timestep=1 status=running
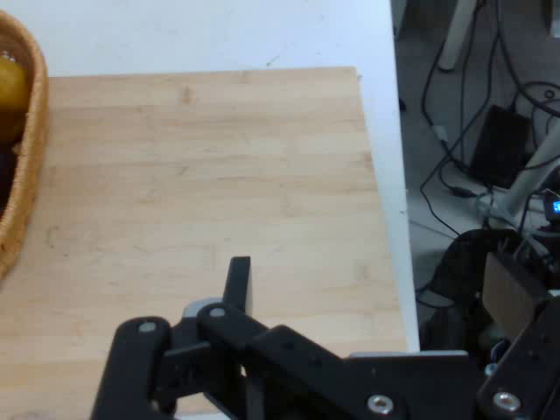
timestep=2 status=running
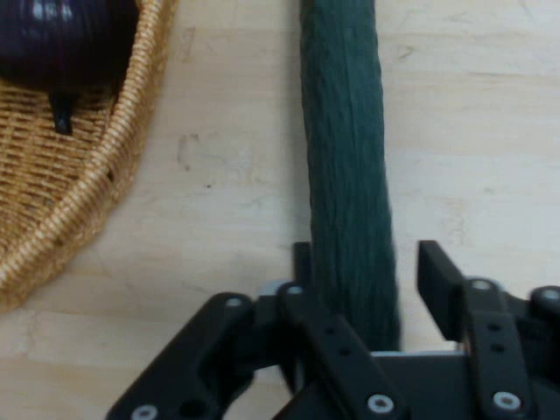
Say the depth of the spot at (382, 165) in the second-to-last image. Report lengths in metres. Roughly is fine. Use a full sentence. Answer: In camera coordinates, the spot at (382, 165) in the second-to-last image has a depth of 0.54 m.
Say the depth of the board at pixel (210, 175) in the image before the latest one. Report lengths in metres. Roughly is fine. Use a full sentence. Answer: The board at pixel (210, 175) in the image before the latest one is at a depth of 0.52 m.
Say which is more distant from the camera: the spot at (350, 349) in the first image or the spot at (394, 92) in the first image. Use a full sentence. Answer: Between the spot at (394, 92) in the first image and the spot at (350, 349) in the first image, the one that lies farther from the camera is the spot at (394, 92) in the first image.
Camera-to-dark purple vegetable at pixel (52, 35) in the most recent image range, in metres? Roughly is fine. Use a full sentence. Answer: The depth of the dark purple vegetable at pixel (52, 35) in the most recent image is 0.23 m.
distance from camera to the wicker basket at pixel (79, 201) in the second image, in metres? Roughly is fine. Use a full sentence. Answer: The image puts the wicker basket at pixel (79, 201) in the second image at a depth of 0.21 m.
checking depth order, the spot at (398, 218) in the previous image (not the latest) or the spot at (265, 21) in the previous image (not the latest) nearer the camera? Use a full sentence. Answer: Of the spot at (398, 218) in the previous image (not the latest) and the spot at (265, 21) in the previous image (not the latest), the shallower in depth is the spot at (398, 218) in the previous image (not the latest).
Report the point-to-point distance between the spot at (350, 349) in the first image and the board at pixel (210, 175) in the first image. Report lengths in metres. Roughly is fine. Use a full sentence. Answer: The 3D distance between the spot at (350, 349) in the first image and the board at pixel (210, 175) in the first image comes to 0.21 m.
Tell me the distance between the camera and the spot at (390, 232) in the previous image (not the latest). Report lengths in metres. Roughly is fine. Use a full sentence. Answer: The image puts the spot at (390, 232) in the previous image (not the latest) at a depth of 0.50 m.
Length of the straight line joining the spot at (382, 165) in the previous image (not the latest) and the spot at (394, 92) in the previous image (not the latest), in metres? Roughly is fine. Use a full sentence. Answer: In the real scene, the spot at (382, 165) in the previous image (not the latest) and the spot at (394, 92) in the previous image (not the latest) are separated by 0.10 m, point to point.
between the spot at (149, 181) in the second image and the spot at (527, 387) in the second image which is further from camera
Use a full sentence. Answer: Comparing the spot at (149, 181) in the second image with the spot at (527, 387) in the second image, the object at greater depth is the spot at (149, 181) in the second image.
